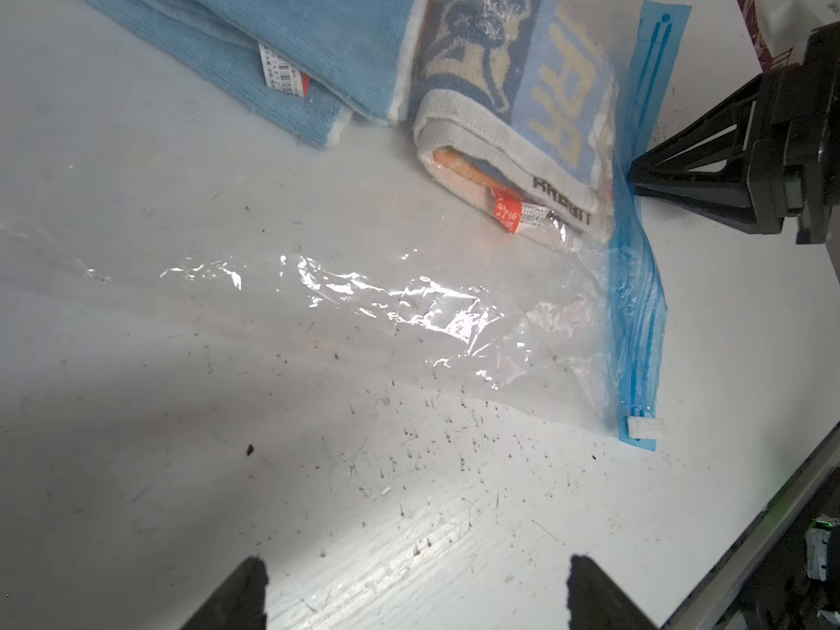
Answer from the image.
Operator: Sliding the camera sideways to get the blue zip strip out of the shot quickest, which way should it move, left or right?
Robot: Left
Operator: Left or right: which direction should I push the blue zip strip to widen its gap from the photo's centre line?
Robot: Right
